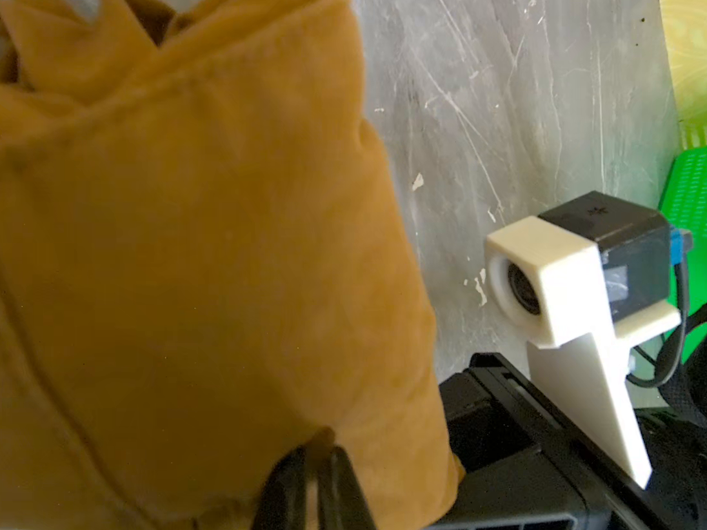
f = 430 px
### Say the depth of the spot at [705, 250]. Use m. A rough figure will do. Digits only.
0.51

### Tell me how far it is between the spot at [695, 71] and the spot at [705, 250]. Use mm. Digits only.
231

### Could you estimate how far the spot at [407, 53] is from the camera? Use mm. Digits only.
227

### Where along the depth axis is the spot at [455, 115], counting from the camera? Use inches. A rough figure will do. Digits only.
10

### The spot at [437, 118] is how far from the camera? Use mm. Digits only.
252

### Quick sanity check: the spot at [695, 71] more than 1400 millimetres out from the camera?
No.

